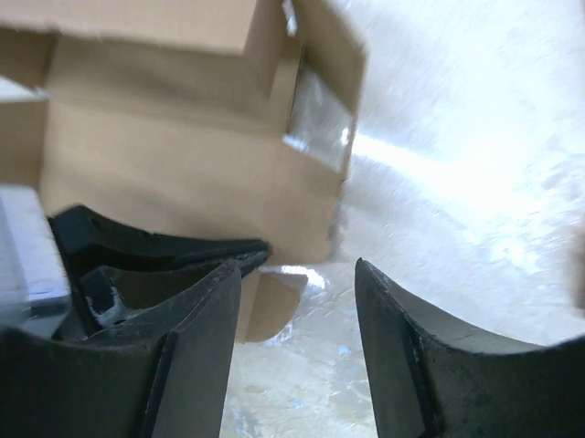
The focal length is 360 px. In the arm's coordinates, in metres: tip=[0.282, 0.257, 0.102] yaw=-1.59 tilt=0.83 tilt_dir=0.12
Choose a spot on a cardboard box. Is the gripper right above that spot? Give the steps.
Cardboard box: at (165, 152)
Going straight down, the gripper lands at: (317, 243)
Offset right in the image: about -0.105 m
Offset up in the image: about 0.062 m
Image right, in the arm's axes = (cos(yaw), sin(yaw)) = (cos(-1.59), sin(-1.59)) = (-0.019, -1.000)
Image up, in the arm's axes = (-sin(yaw), cos(yaw)) = (1.000, -0.019)
Move = offset right * image right + offset up * image up = -0.105 * (-0.019, -1.000) + 0.062 * (1.000, -0.019) = (0.064, 0.104) m
Target = tip + move = (0.282, 0.257) + (0.064, 0.104) = (0.346, 0.361) m
Length of the move = sqrt(0.064^2 + 0.104^2) = 0.122 m
Lined up (within 0.02 m)? 0.122 >= 0.02, so no
